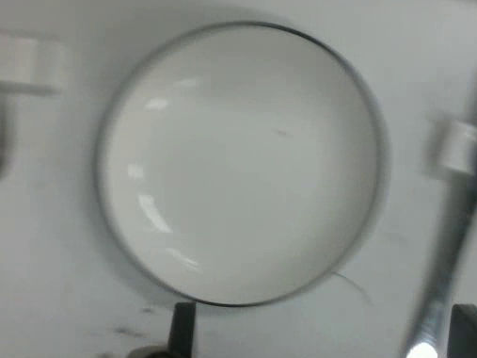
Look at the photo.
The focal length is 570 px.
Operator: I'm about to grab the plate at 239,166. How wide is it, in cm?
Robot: 19.8 cm
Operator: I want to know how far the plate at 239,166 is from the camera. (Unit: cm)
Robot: 39.8 cm
